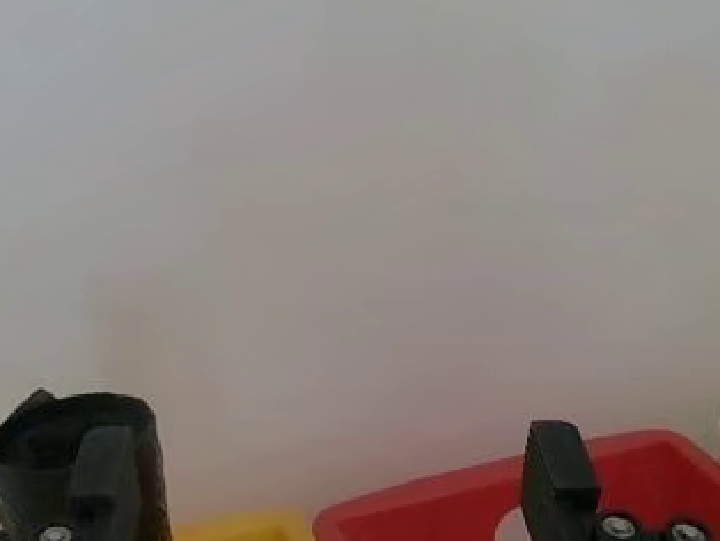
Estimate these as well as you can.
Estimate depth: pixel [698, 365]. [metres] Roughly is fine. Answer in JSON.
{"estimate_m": 0.50}
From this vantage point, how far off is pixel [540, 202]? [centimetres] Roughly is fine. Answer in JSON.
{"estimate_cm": 43}
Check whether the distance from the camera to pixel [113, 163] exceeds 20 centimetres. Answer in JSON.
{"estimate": true}
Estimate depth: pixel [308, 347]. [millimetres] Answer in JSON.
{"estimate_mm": 408}
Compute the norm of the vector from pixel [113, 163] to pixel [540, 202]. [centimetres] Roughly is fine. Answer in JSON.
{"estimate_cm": 19}
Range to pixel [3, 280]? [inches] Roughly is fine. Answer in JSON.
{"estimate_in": 14}
